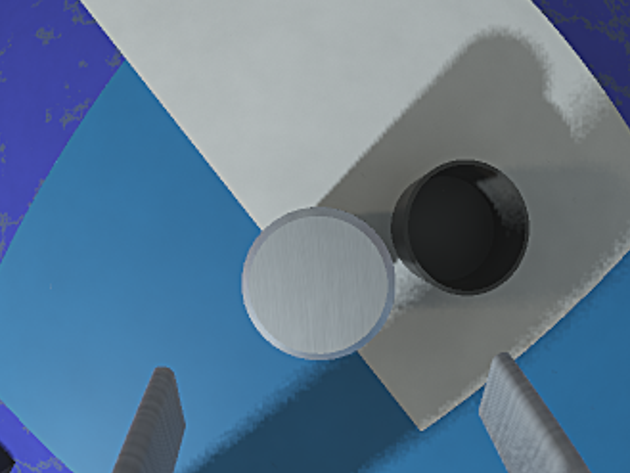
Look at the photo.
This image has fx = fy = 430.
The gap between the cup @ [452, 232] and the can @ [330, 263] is 0.016 meters.
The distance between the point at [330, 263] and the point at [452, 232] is 0.146 meters.
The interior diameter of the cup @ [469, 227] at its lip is 0.073 meters.
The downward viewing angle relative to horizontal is 87°.
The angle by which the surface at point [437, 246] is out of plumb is 90°.
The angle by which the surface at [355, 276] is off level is 0°.
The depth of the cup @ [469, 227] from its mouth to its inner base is 0.054 meters.
